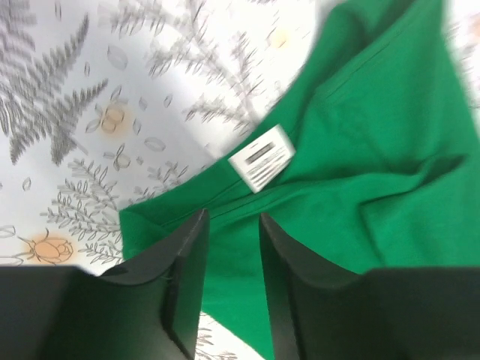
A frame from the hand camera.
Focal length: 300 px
**Is the offset between the green fabric near (x=377, y=190) and the gripper's pointing line at most 5 centimetres?
[1] No
[2] Yes**
1

**If the green fabric near (x=377, y=190) marks the destination, how far should the white label near (x=265, y=157) travel left/right, up/down and forward/back as the camera sees it?
[1] left 7.4 centimetres, down 2.0 centimetres, forward 1.9 centimetres
[2] right 7.4 centimetres, down 2.0 centimetres, forward 1.9 centimetres**
2

